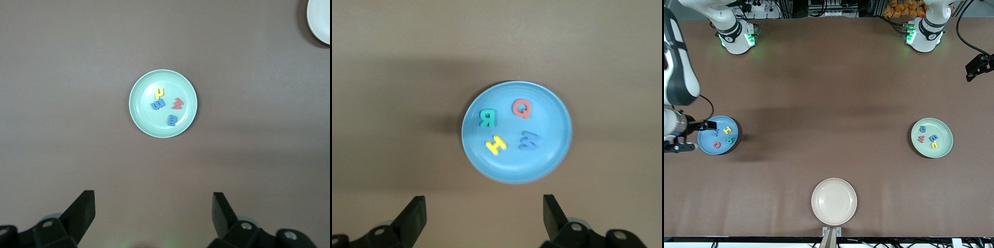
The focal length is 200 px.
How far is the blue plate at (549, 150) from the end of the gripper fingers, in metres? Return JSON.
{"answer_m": 0.251}

